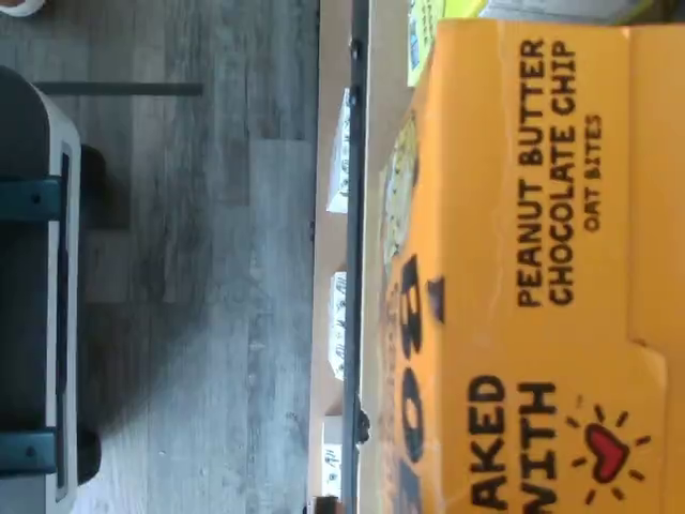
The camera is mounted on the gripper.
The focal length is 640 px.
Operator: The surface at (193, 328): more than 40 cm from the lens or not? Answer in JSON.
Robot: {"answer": true}
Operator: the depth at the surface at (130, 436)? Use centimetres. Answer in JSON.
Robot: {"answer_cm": 94.9}
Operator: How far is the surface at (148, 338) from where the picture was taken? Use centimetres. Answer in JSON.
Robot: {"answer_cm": 95.8}
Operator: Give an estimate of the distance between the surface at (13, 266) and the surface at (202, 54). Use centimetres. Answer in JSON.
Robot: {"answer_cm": 48.9}
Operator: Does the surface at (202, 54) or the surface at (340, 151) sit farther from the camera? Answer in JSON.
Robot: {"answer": "surface at (202, 54)"}
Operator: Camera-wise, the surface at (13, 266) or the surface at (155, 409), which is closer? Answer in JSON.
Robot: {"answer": "surface at (13, 266)"}
